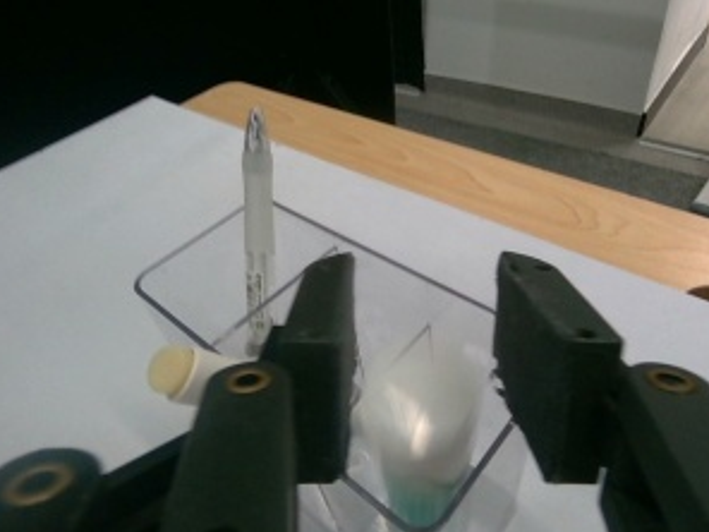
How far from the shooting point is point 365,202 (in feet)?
1.230

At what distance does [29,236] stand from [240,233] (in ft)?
0.891

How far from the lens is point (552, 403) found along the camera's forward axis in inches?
2.99

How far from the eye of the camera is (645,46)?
4.550ft

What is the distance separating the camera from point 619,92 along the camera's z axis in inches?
59.27

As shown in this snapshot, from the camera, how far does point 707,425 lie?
57mm

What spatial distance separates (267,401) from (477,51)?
6.126 feet

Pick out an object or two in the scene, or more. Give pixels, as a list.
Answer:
- teal cap (417, 444)
- clear organizer (235, 262)

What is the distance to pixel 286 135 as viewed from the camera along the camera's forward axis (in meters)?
0.503

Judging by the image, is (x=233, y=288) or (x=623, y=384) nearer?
(x=623, y=384)

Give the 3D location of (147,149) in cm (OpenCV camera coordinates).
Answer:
(-18.4, -10.4, 47.3)

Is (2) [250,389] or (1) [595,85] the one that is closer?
(2) [250,389]

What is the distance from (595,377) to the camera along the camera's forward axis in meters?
0.071

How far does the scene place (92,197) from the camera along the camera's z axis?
0.426 m

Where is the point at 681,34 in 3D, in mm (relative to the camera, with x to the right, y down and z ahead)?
(1009, -713, 1547)

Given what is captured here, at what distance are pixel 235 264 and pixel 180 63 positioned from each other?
110.2 centimetres

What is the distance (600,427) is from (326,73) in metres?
1.514

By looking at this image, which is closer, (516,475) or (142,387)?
(516,475)
